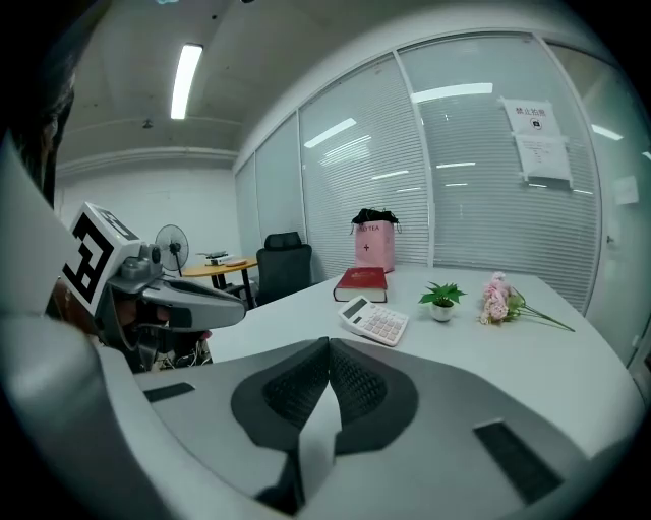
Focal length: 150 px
[request] Find a calculator. Give the pixel, then the depth in feet.
[reply] (374, 321), 1.1 ft
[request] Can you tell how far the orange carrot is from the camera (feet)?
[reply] The camera can't see the orange carrot from here.
[request] From where this photo was taken, how far away is the spot at (222, 152) (feet)?
[reply] 7.5 ft
[request] From where this photo was taken, how far away is the spot at (295, 122) (feet)?
[reply] 4.4 ft
